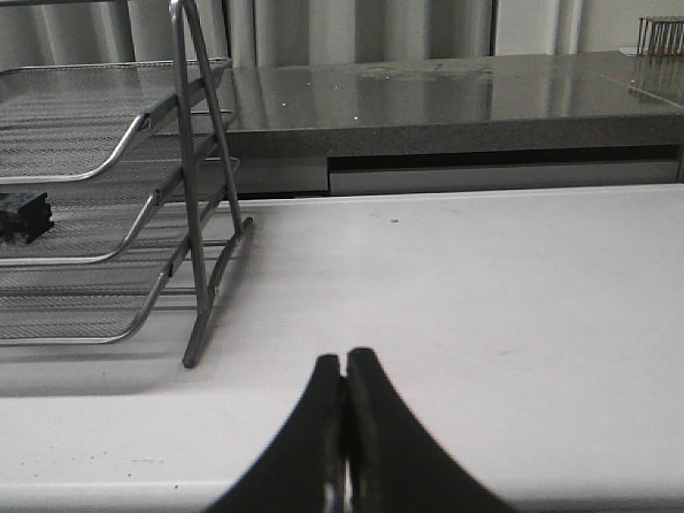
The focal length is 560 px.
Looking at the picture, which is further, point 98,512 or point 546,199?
point 546,199

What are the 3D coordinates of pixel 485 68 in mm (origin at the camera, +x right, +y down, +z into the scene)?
(279, -365, 1096)

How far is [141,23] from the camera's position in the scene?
126.4cm

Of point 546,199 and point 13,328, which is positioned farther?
point 546,199

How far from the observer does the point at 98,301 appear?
51.7 centimetres

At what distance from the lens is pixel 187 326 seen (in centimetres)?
49.4

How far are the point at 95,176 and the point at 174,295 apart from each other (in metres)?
0.174

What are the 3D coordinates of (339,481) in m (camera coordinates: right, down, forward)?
(0.000, 0.028, 0.072)

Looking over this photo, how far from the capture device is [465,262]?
22.70 inches

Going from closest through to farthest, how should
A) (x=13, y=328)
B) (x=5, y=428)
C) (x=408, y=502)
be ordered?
(x=408, y=502), (x=5, y=428), (x=13, y=328)

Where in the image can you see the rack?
[115, 207]

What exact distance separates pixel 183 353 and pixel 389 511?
0.420 metres

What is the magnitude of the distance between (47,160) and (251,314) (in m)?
0.203

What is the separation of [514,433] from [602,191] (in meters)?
0.471

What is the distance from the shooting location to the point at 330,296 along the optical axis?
0.528m

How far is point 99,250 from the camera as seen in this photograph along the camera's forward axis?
394 millimetres

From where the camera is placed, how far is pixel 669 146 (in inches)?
28.51

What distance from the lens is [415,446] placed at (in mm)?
78
